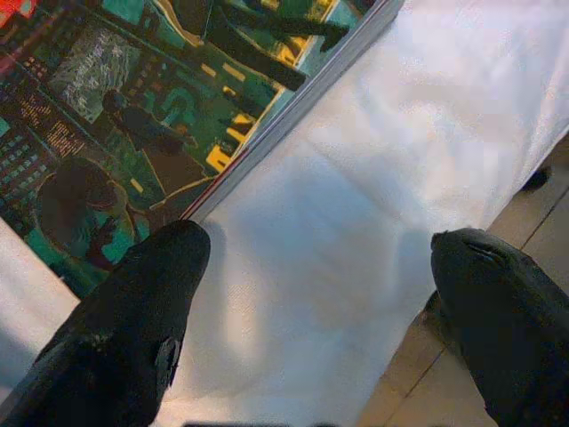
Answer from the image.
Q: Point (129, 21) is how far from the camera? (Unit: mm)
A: roughly 115 mm
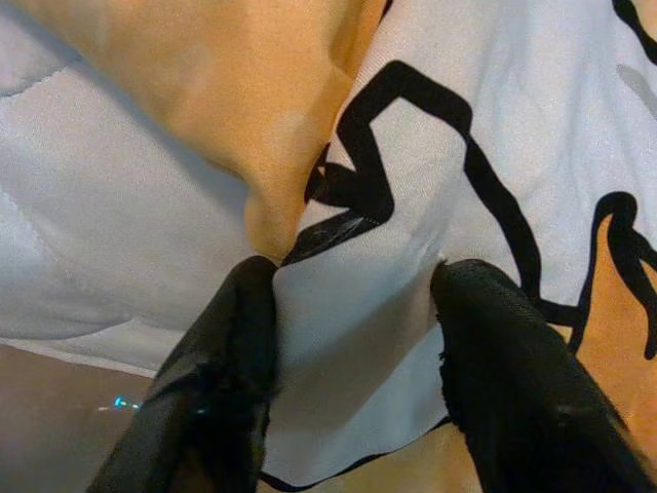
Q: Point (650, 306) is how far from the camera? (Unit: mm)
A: roughly 125 mm
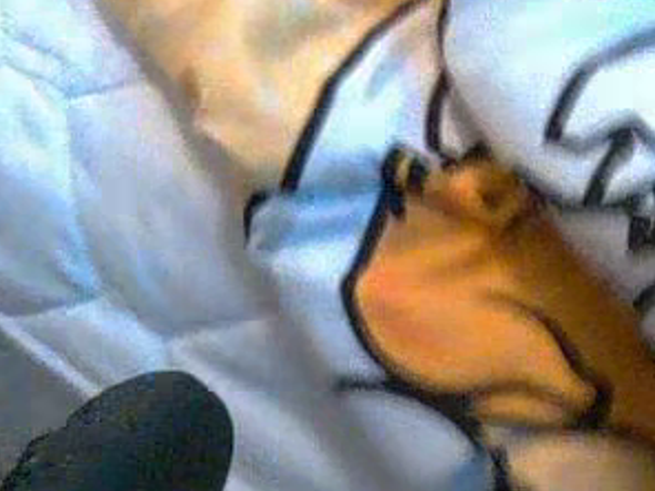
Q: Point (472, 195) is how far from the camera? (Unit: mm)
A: roughly 313 mm
